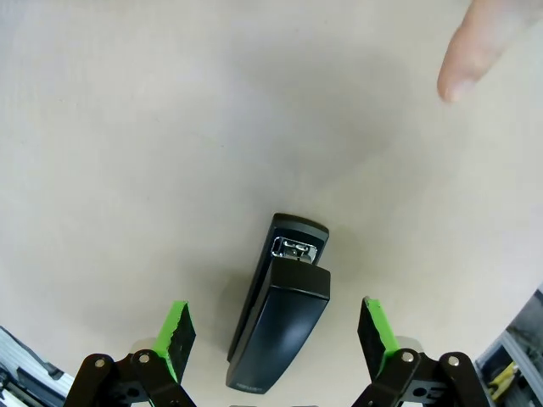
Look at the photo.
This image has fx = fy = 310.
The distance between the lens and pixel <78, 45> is 5.5 inches.
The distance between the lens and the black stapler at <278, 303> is 5.0 inches.
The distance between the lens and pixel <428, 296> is 7.4 inches.
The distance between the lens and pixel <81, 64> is 5.6 inches.
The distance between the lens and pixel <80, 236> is 7.2 inches.
